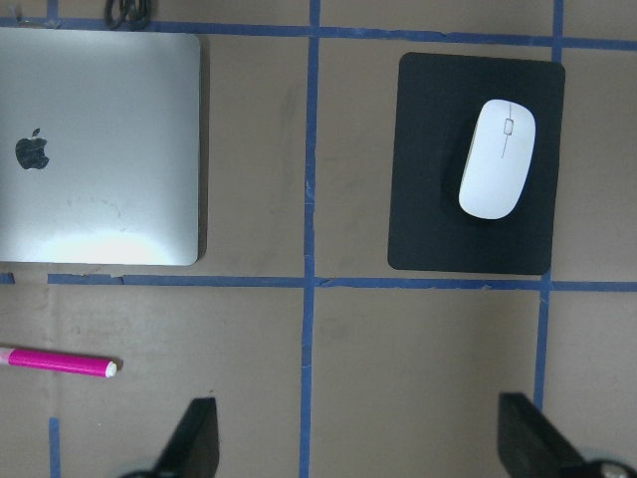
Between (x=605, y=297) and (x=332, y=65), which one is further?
(x=605, y=297)

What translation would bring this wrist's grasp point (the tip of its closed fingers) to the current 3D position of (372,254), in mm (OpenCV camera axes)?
(40, -42, 296)

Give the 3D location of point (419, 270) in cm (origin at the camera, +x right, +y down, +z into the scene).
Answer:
(9.8, 3.1, 46.0)

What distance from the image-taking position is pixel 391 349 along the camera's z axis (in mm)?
464

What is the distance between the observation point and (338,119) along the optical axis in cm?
44.5

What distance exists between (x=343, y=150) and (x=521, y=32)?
0.680 ft

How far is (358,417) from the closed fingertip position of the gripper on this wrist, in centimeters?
33.3

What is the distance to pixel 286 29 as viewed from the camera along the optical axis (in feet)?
1.433

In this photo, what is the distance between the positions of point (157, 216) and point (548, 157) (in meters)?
0.385

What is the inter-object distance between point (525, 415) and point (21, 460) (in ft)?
1.673

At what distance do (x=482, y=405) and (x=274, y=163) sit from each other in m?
0.322

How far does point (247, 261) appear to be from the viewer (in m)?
0.451

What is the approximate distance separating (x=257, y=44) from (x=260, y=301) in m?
0.245

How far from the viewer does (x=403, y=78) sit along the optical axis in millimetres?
445

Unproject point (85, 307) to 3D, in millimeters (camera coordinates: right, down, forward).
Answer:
(-227, 66, 446)

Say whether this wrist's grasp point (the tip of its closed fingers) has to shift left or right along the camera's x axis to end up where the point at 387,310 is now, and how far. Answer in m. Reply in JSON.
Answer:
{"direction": "right", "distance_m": 0.055}

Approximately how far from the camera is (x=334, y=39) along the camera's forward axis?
0.440 meters

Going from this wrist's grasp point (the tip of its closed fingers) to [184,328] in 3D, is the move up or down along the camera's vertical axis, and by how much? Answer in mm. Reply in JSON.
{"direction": "down", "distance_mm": 29}

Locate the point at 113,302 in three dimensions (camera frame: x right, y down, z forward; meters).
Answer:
(-0.200, 0.061, 0.447)

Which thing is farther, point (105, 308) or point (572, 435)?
point (572, 435)

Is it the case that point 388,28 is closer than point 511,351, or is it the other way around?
point 388,28

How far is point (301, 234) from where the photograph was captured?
1.481 feet

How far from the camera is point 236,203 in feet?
1.463

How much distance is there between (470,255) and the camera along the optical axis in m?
0.461

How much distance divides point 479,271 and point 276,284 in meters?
0.203
